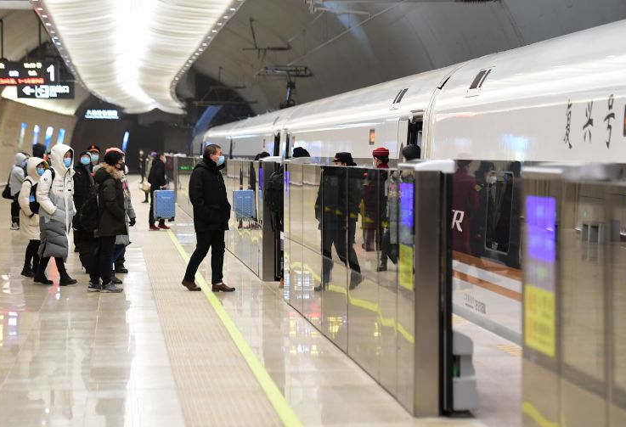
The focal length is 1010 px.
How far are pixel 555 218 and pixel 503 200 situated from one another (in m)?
6.31

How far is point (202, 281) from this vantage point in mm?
13311

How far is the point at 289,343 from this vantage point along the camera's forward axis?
8872 millimetres

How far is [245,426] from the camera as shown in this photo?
6.16m

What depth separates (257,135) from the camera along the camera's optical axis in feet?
102

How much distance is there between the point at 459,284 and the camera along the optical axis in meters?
11.0

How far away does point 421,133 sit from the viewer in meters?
13.9

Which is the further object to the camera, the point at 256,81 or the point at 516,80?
the point at 256,81

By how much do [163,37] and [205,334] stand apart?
49.6ft

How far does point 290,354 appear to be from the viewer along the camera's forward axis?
8.37 metres

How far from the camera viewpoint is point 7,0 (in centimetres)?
2174

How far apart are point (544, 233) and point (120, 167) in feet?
27.6

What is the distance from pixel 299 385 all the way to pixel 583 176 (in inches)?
143

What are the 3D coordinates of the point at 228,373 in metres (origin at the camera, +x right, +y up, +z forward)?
(-0.64, -1.21, 7.68)

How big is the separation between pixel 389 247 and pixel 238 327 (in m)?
2.96

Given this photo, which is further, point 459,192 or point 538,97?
point 459,192

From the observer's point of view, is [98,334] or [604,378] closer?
[604,378]

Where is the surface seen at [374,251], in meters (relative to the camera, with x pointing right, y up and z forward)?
(0.46, -0.29, 7.59)

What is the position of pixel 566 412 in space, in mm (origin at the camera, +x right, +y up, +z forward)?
(1094, -860, 4348)

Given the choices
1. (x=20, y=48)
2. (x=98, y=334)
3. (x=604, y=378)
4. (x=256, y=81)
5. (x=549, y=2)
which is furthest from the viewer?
(x=256, y=81)

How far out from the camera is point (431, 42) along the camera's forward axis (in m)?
24.8

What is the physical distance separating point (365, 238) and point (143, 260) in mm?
8825

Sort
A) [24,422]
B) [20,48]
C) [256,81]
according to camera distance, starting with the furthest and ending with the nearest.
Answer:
1. [256,81]
2. [20,48]
3. [24,422]
